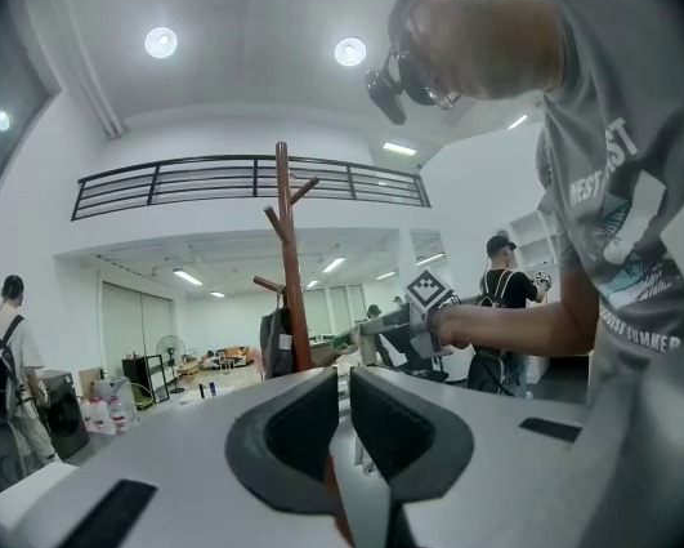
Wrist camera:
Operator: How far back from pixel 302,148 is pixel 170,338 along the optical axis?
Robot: around 2.8 ft
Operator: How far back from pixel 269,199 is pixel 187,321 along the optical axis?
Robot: around 8.5 ft
